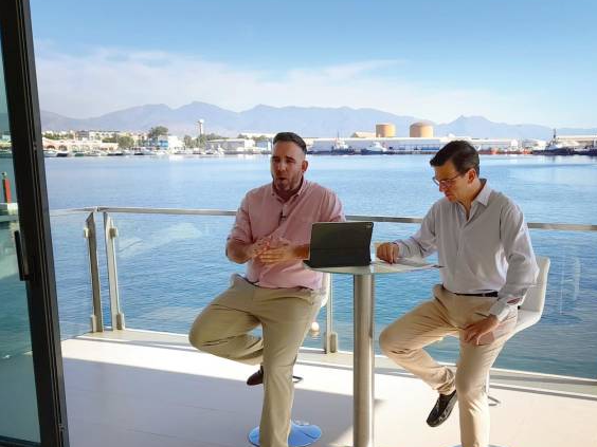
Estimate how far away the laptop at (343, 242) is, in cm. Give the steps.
Endpoints: (309, 246), (371, 243)
Physical size ≈ 24.1 cm
Size in pixels = sqrt((371 - 309)^2 + (246 - 243)^2) = 62 px
Focal length ≈ 590 px
Distance from the camera = focal length * physical size / size in pixels = 590 * 24.1 / 62 = 229.3 cm
